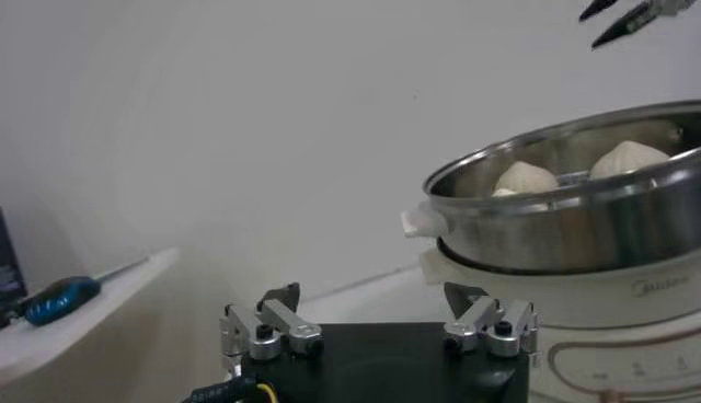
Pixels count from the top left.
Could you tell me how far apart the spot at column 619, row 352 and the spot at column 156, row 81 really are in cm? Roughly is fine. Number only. 79
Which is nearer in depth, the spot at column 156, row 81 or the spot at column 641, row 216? spot at column 641, row 216
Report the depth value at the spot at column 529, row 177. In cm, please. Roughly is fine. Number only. 44
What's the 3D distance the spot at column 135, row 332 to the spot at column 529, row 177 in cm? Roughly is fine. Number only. 85
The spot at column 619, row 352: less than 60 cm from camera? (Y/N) Y
